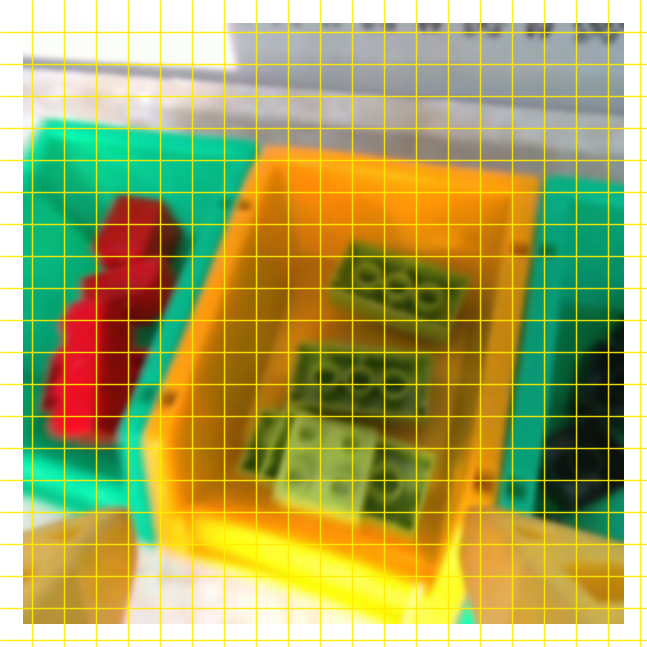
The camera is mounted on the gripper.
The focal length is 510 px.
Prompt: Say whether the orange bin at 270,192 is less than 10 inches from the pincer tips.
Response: yes

